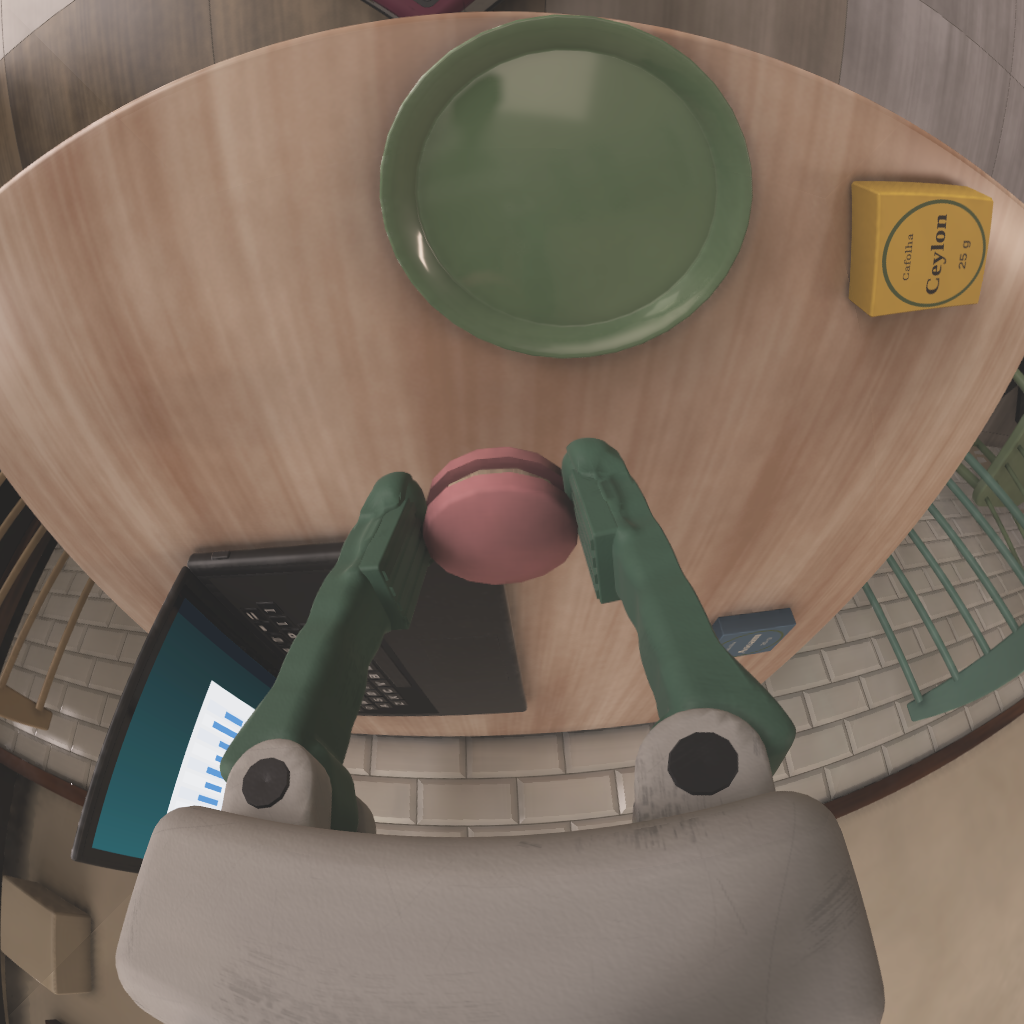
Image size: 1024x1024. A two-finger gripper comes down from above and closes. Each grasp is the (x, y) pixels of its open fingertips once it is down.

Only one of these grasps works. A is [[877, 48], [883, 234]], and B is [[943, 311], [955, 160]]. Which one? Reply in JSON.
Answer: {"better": "B", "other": "finger_hits_object"}

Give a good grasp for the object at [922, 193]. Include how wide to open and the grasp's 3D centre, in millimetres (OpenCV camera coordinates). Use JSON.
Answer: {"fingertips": [[904, 156], [904, 315]], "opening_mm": 85, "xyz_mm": [183, -125, 132]}

